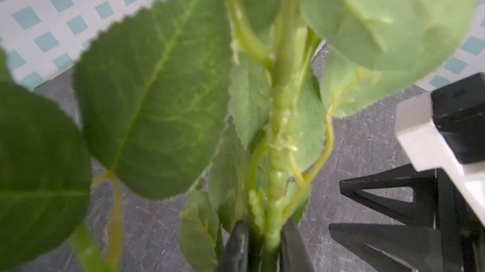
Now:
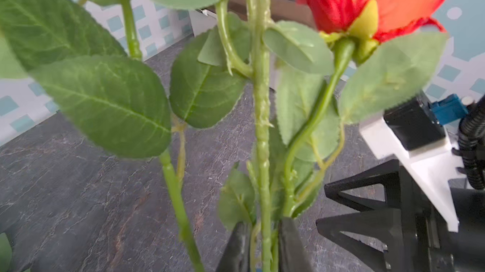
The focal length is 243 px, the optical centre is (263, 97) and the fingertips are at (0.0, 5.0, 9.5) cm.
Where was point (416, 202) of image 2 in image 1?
[460, 221]
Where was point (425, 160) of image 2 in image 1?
out of view
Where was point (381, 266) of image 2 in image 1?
out of view
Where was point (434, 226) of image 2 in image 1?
[484, 253]
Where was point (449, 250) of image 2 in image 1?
out of view
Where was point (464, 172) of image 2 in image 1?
out of view
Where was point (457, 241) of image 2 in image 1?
out of view
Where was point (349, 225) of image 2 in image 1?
[371, 239]
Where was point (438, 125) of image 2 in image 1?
out of view
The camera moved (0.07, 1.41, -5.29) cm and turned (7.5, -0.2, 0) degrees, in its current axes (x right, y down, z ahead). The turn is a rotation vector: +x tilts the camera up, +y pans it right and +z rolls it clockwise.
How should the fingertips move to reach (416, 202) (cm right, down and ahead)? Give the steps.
In image 1: (460, 221)
Lens distortion: small
With the camera's turn undone = (460, 221) rotated by (-7.5, 0.2, 0) degrees = (478, 265)
Disparity in y = 265 - 202 = 63 px
Pixels from centre = 265 - 97 = 168 px
Depth = (focal length * move down - pixels from centre * move ahead) / disparity = (243 * 1.41 - 168 * (-5.29)) / 63 = (342.63 - (-888.72)) / 63 = 1231.35 / 63 = 19.5 cm
Right of the camera: about 12.3 cm
Down from the camera: about 7.9 cm
From the fingertips = (right, down, depth) - fingertips = (12.3, 7.9, 19.5) - (0.0, 5.0, 9.5) = (12.3, 2.9, 10.0) cm
If I closed now, would that point be between the fingertips? no
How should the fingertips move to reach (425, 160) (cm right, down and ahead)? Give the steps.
In image 1: out of view, so can't triangulate
Depth by eye: about 16.9 cm
Right of the camera: about 11.3 cm
Down from the camera: about 4.1 cm
From the fingertips = (right, down, depth) - fingertips = (11.3, 4.1, 16.9) - (0.0, 5.0, 9.5) = (11.3, -0.9, 7.4) cm
If I closed now, would that point be between the fingertips? no
